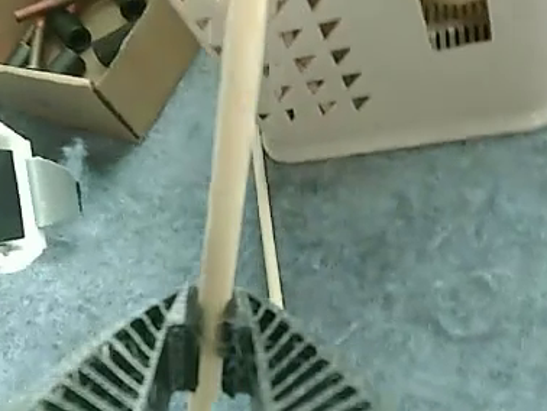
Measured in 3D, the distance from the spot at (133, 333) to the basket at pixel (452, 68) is 0.19 m.
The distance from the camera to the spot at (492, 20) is 0.24 m.
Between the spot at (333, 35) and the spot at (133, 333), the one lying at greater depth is the spot at (333, 35).
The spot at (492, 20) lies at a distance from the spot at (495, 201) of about 0.08 m.
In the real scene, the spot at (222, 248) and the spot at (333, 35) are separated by 0.15 m, point to point.
